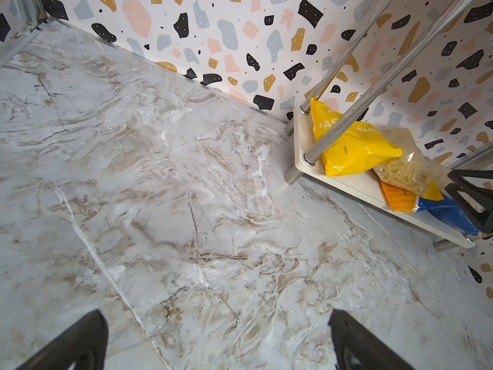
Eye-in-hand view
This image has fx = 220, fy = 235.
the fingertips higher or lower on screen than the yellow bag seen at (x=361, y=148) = lower
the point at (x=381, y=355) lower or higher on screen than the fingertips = lower
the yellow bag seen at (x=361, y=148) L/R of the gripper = right
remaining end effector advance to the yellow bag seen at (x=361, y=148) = 32.5 centimetres
